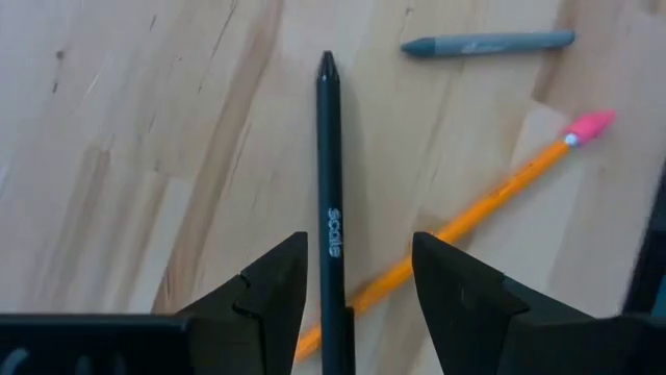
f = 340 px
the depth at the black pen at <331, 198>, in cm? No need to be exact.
14
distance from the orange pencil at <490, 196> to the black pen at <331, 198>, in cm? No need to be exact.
8
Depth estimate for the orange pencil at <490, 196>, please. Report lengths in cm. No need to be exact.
16
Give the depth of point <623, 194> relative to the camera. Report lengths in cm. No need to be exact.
18
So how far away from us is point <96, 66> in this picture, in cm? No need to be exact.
12
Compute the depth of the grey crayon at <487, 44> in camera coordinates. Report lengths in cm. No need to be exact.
15
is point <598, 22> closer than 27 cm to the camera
Yes
